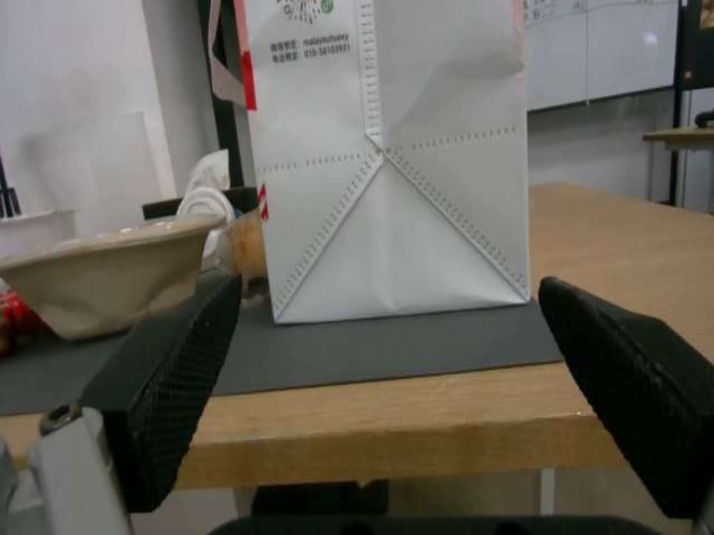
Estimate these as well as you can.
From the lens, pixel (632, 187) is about 274.1 cm away.
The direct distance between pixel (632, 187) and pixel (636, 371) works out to 337.9 cm.
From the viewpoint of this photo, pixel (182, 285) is 36.1 cm away.
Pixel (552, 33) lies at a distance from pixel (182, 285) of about 263.4 cm.
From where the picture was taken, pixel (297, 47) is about 25.2 cm away.
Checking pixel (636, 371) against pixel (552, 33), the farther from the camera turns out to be pixel (552, 33).
